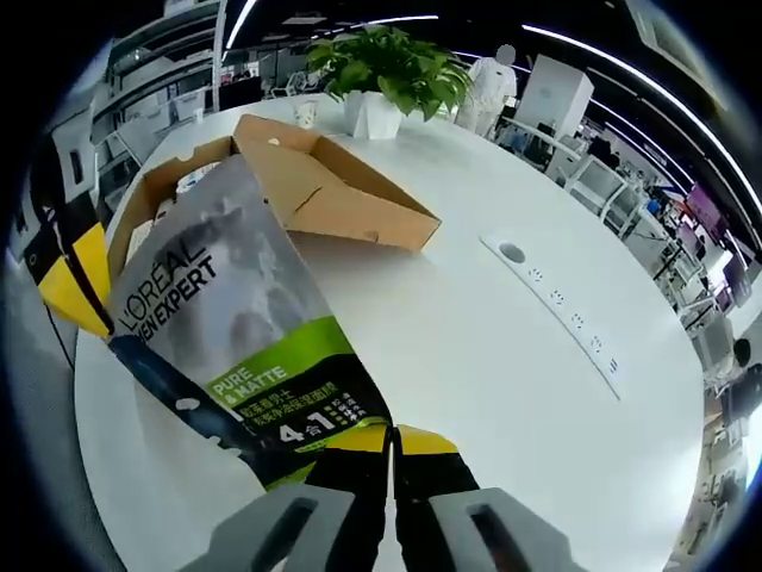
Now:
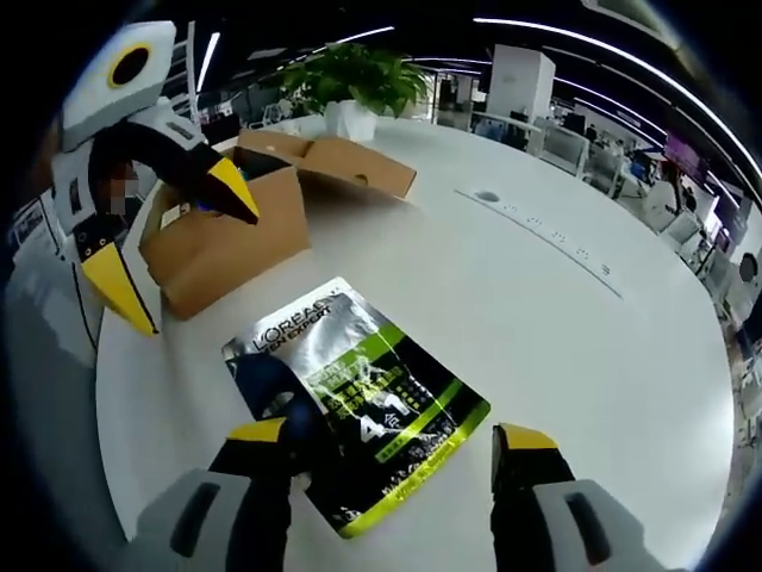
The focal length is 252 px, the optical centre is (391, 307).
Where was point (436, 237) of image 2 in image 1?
[447, 318]
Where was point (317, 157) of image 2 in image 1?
[313, 215]
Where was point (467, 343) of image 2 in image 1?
hidden
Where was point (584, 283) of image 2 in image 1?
[588, 386]
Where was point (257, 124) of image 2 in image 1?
[280, 90]
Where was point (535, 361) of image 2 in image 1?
[513, 488]
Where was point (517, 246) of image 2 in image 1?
[533, 335]
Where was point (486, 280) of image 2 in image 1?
[491, 390]
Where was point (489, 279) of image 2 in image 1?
[495, 388]
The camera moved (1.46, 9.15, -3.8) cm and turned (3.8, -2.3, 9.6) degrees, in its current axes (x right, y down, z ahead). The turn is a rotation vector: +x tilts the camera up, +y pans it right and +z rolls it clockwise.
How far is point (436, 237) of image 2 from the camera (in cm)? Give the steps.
Same point in image 1: (447, 318)
Lens distortion: small
Corrected for the turn = (447, 318) rotated by (-3.8, 2.3, -9.6) degrees = (460, 324)
Shift in y = 324 - 237 = 87 px
Pixels from centre = 324 - 307 = 17 px
Depth = (focal length * move down - pixels from centre * move ahead) / shift = (252 * 9.15 - 17 * (-3.8)) / 87 = (2305.8 - (-64.6)) / 87 = 2370.4 / 87 = 27.2 cm
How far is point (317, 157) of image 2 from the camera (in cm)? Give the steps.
Same point in image 1: (313, 215)
Lens distortion: too large to triangulate
Depth by eye ~ 18.3 cm
